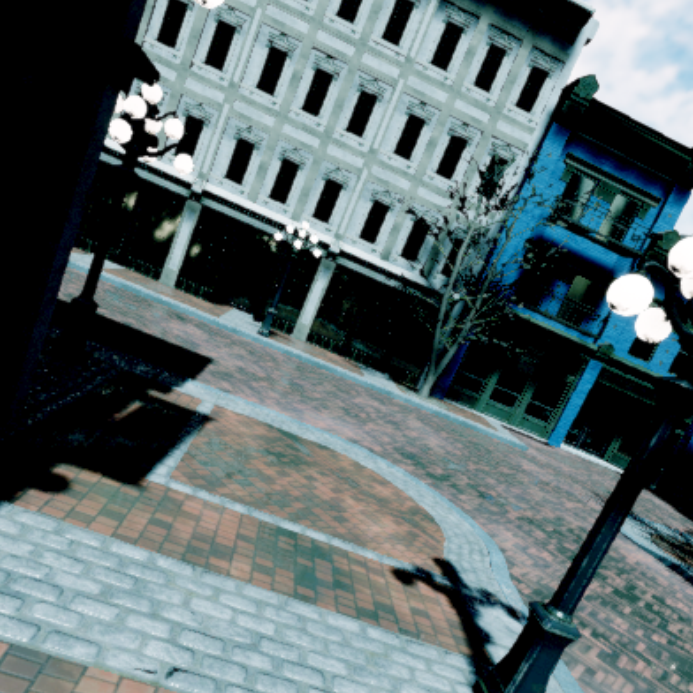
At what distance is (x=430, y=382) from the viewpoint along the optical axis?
63.0 ft

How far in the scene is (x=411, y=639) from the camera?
4.31 m

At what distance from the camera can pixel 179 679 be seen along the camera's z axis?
9.69 ft

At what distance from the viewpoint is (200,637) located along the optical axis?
11.0 ft

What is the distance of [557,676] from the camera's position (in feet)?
15.2

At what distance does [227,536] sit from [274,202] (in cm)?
1685

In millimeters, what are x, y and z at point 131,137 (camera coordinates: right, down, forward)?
(-2629, -2497, 7223)

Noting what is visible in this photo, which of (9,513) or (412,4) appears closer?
(9,513)

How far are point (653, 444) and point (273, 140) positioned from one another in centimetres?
1842

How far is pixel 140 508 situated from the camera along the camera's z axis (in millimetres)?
4650

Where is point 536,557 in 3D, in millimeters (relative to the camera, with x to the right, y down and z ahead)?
(2798, 3145, 8063)

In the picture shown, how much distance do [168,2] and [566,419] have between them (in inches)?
773

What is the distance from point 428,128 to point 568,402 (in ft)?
36.2

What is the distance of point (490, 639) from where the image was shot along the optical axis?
4836 millimetres

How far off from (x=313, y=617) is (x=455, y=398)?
1767 cm

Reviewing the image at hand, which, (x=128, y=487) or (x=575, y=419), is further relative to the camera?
(x=575, y=419)

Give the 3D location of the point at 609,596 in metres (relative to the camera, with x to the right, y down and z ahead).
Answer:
(3.71, 3.57, 7.70)

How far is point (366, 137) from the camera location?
20.3 m

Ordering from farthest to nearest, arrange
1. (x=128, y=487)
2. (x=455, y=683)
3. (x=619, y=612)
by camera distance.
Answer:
(x=619, y=612) > (x=128, y=487) > (x=455, y=683)

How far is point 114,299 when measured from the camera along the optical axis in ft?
46.7

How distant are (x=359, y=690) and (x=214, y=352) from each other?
33.5ft

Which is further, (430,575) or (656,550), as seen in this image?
(656,550)

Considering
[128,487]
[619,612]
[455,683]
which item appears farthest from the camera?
[619,612]
